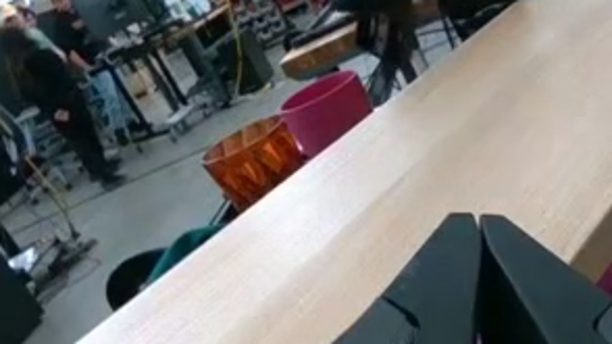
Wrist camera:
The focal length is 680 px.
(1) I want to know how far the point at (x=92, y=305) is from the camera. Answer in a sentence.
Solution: The depth is 3.56 m.
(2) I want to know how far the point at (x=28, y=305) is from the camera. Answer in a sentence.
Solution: The depth is 3.73 m.
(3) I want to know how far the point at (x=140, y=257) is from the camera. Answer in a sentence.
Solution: The depth is 0.72 m.
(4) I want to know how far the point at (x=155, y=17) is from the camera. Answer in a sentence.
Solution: The depth is 5.29 m.
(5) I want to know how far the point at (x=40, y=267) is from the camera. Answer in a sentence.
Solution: The depth is 4.09 m.
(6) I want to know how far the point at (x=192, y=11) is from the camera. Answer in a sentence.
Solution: The depth is 5.43 m.
